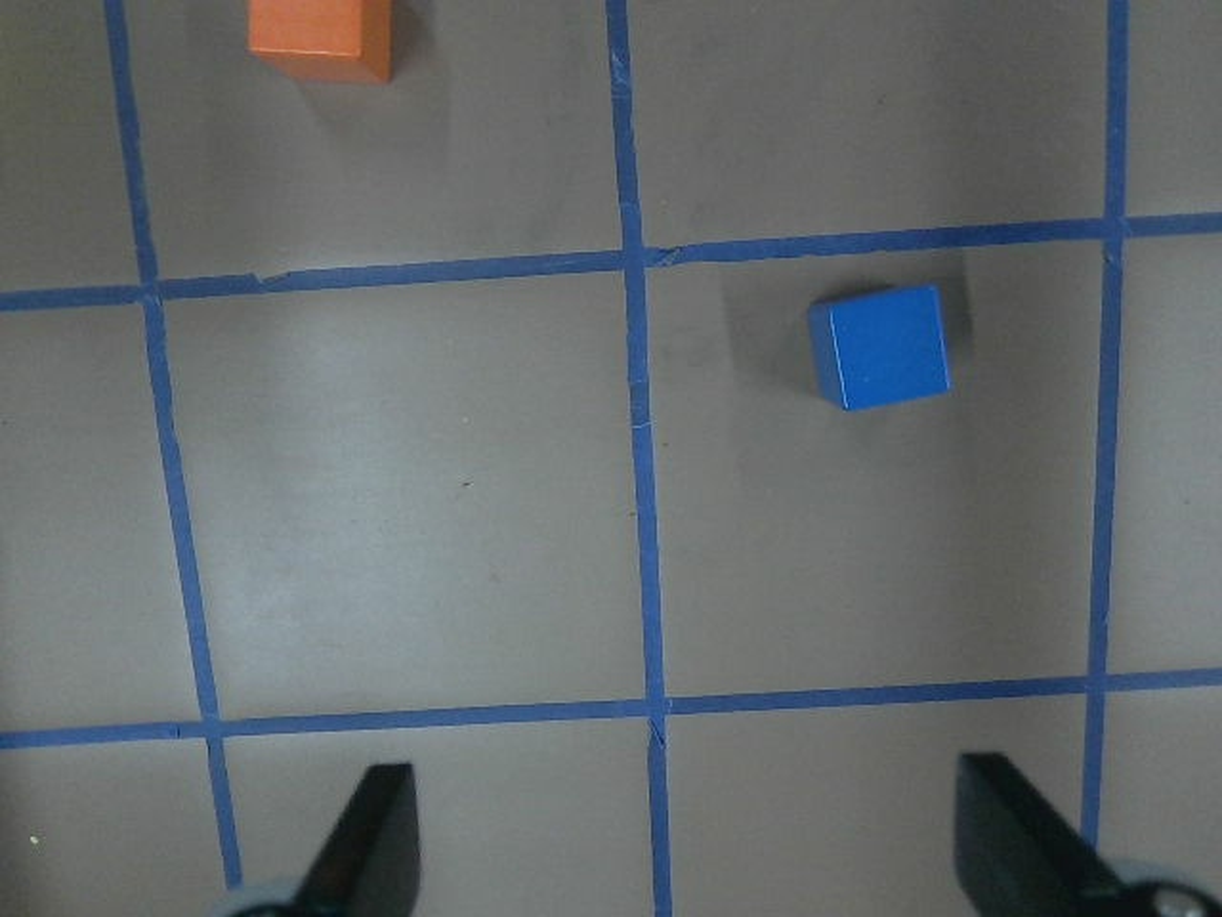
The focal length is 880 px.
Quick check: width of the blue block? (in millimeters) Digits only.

59

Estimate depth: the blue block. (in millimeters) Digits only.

400

